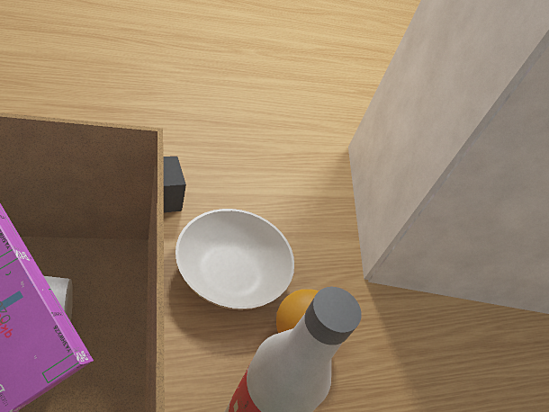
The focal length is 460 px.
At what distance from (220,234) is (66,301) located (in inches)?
8.11

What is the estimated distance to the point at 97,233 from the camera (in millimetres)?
516

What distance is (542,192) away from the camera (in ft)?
1.507

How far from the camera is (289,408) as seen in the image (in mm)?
313

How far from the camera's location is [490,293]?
59.8 centimetres

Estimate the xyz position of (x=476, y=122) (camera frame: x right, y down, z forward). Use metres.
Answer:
(0.180, -0.074, 0.408)

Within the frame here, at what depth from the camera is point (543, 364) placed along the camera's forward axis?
0.571m

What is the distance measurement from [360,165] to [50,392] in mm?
490

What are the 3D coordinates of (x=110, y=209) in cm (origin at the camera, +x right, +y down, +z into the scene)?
(-17.6, 0.4, 48.9)

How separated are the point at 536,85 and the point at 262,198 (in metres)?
0.361

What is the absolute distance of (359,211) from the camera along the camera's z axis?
65.2 cm

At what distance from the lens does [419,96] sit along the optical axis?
53.3 centimetres

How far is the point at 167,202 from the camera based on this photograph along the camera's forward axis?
1.847ft

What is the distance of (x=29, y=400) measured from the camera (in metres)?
0.265

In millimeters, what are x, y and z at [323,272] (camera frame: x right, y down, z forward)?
(62, 84, 578)

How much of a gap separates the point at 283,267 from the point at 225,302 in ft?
0.272

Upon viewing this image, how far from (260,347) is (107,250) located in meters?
0.259
